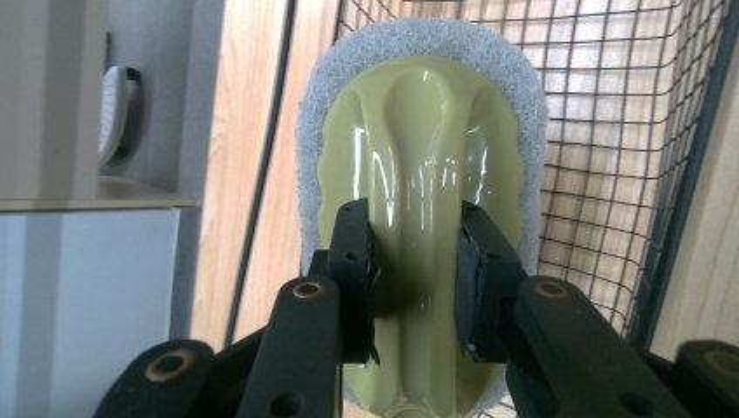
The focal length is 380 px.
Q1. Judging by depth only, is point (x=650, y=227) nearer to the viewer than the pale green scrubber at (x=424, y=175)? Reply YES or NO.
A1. NO.

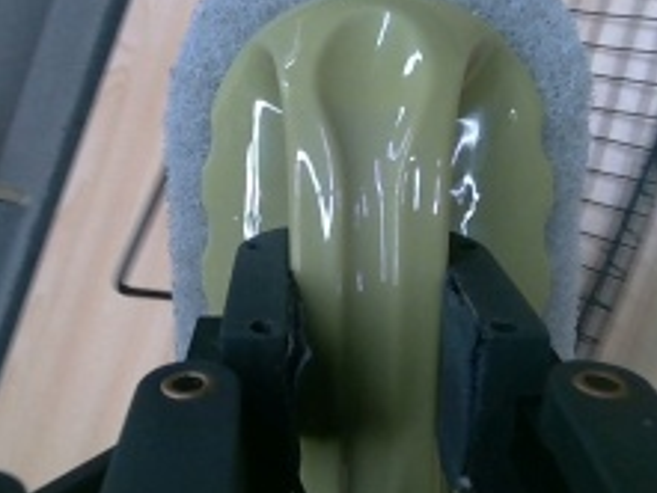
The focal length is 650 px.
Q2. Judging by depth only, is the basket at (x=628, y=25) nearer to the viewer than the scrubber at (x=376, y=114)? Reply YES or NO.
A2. NO.

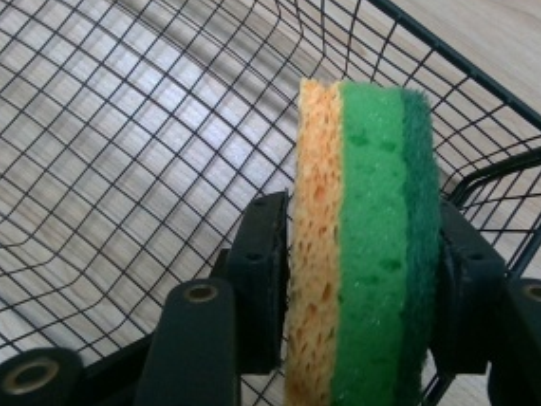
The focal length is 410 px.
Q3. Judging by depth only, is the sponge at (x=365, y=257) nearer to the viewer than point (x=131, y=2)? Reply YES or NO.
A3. YES.

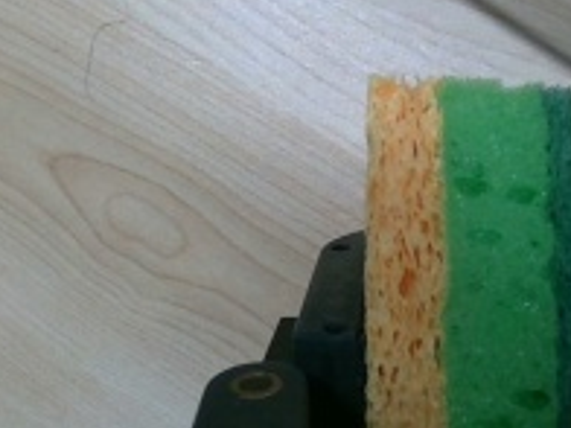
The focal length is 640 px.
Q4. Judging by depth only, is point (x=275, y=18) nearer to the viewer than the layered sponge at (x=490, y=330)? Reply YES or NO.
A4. NO.

